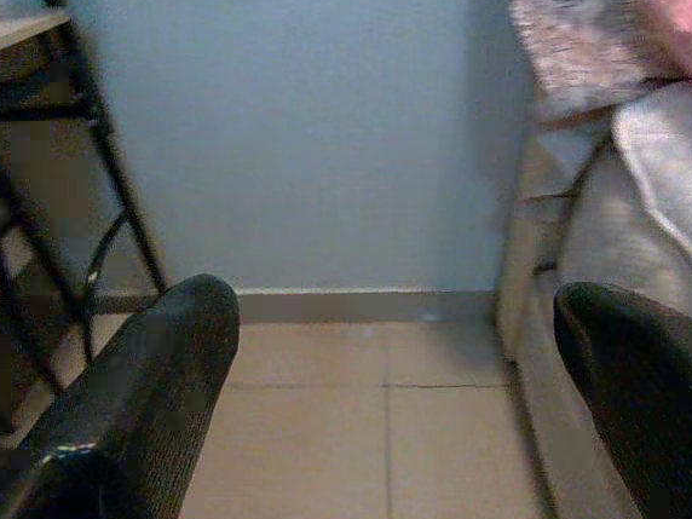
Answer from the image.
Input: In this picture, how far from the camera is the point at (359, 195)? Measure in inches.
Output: roughly 36.1 in
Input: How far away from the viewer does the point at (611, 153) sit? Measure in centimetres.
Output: roughly 56.8 cm
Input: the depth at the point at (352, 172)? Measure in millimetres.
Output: roughly 890 mm
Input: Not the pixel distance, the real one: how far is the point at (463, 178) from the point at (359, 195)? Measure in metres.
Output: roughly 0.194 m
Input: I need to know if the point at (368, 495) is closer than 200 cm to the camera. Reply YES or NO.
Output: YES
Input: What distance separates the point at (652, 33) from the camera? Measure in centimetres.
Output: roughly 54.3 cm
